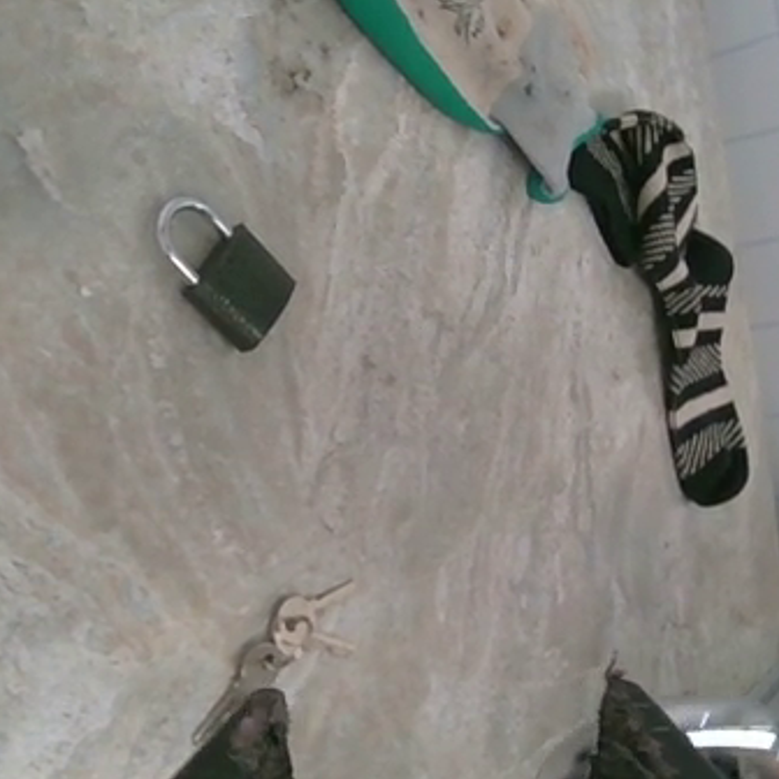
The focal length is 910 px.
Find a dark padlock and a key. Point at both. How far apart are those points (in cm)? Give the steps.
Dark padlock: pixel (239, 288), depth ≈ 29.3 cm
Key: pixel (260, 661), depth ≈ 30.0 cm
Difference across the image ≈ 12.2 cm
Depth difference = 30.0 - 29.3 = 0.7 cm
Distance = √(difference across the image² + depth difference²) = √(12.2² + 0.7²) = 12.2 cm
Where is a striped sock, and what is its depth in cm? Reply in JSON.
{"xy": [631, 172], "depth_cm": 49.5}
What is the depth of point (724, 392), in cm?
57.4
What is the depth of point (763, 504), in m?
0.626
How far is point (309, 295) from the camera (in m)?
0.330
